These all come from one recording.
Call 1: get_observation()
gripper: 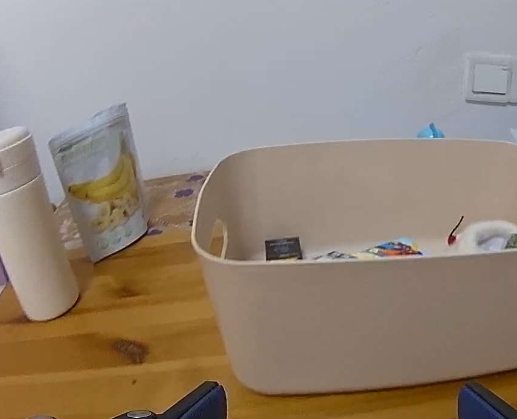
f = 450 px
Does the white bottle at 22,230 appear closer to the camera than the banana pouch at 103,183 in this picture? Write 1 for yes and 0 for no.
1
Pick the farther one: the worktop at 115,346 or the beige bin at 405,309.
the worktop
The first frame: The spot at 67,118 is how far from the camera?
26.0 inches
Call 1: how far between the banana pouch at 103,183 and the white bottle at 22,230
5.4 inches
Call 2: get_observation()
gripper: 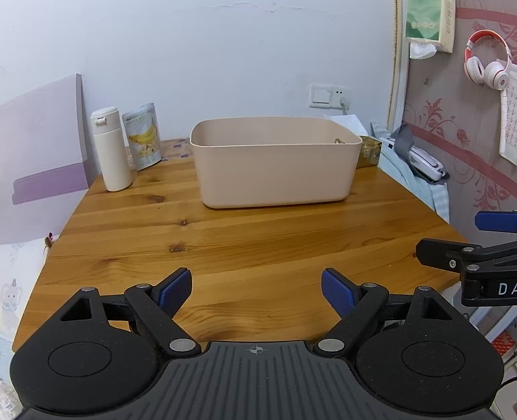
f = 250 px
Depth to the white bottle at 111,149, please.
17.2 inches
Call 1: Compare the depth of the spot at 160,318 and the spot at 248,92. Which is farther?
the spot at 248,92
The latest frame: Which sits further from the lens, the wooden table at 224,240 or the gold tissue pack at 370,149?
the gold tissue pack
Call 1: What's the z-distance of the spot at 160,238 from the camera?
20.7 inches
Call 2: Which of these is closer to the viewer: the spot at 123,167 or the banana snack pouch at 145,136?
the spot at 123,167
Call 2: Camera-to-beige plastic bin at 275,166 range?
14.8 inches
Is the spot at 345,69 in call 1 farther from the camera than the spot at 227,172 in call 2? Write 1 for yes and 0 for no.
1
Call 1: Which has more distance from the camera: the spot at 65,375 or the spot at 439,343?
the spot at 65,375
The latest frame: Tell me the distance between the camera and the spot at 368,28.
27.9 inches
